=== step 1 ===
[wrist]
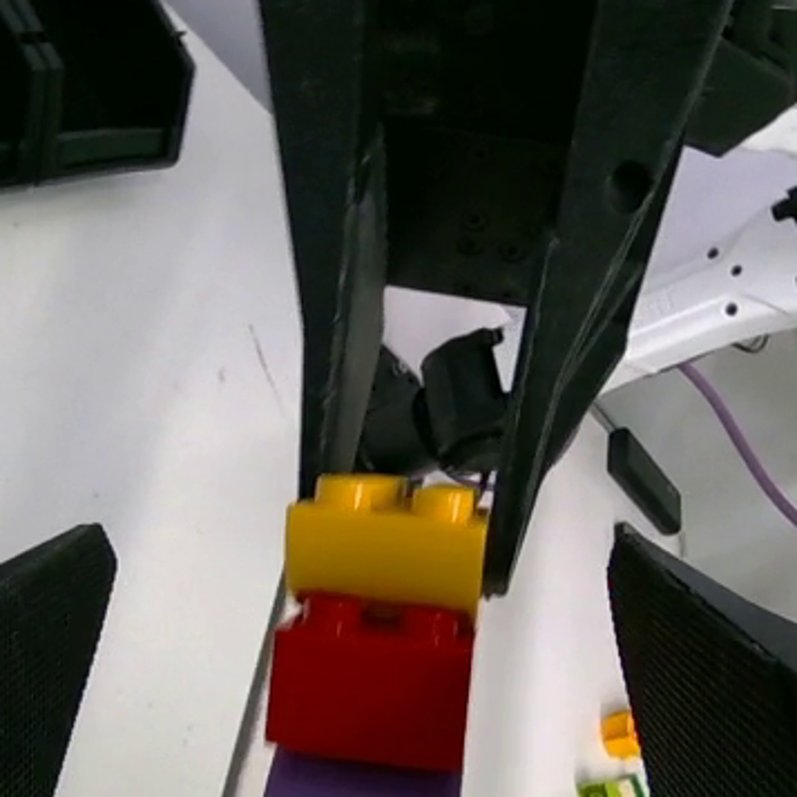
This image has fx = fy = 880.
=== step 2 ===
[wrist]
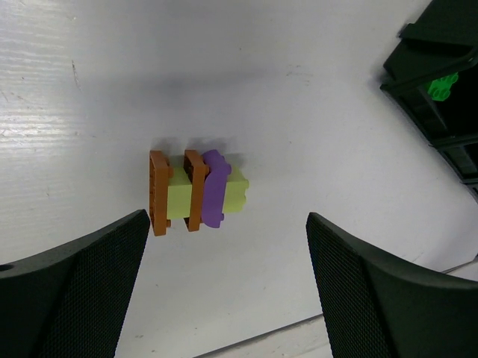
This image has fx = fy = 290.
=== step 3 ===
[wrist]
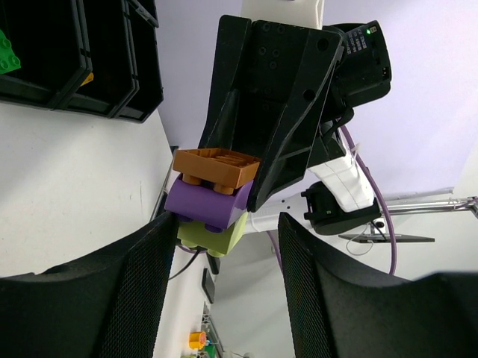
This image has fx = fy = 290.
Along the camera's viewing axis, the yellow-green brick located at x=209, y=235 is 14 cm out.
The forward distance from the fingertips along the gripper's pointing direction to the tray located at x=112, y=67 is 32 cm.
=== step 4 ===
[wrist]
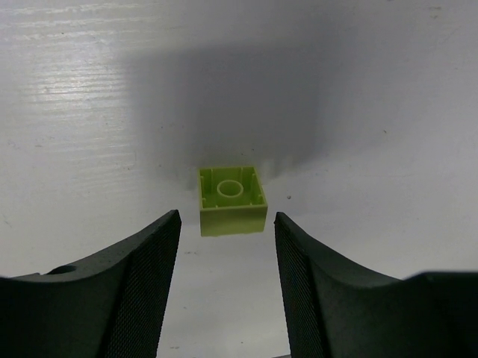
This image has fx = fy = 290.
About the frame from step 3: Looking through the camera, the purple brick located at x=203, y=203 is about 13 cm away.
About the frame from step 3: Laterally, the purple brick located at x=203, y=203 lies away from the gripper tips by 1 cm to the left.
